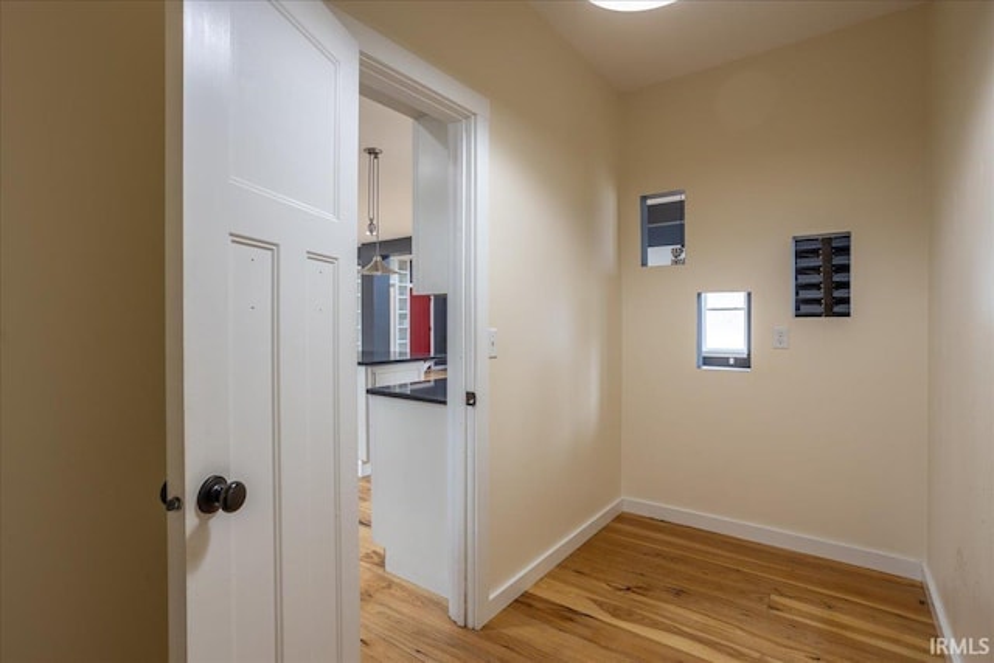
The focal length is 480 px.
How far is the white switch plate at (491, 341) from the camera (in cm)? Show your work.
Endpoints: (492, 327), (492, 359)
Real span ≈ 13.3 cm
Apparent span = 359 - 327 = 32 px
Depth = focal length × real span / apparent span = 480 × 13.3 / 32 = 199.5 cm
